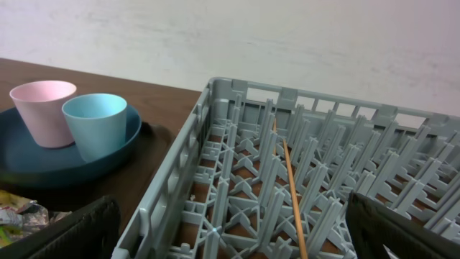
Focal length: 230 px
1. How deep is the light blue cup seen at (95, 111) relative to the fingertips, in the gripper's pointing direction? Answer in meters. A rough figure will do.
About 0.24 meters.
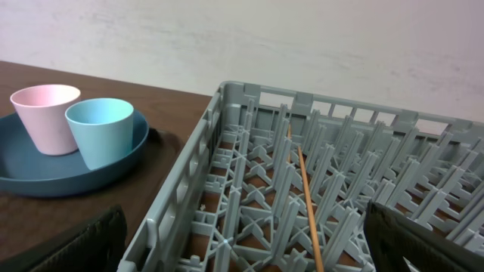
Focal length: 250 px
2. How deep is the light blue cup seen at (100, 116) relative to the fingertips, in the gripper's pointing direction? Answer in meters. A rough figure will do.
About 0.24 meters.
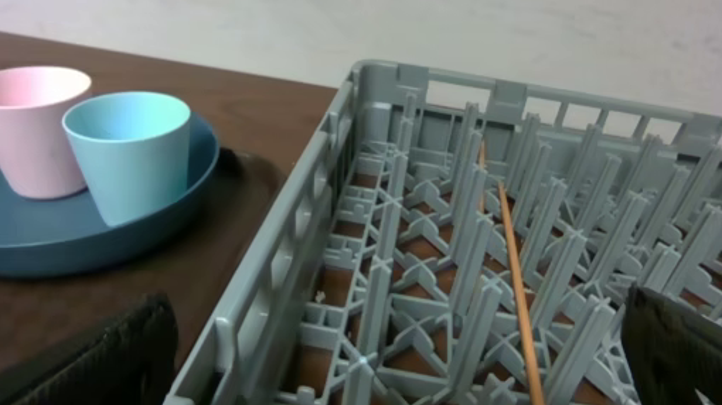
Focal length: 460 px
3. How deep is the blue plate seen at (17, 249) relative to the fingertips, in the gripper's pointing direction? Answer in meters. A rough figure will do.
About 0.13 meters.
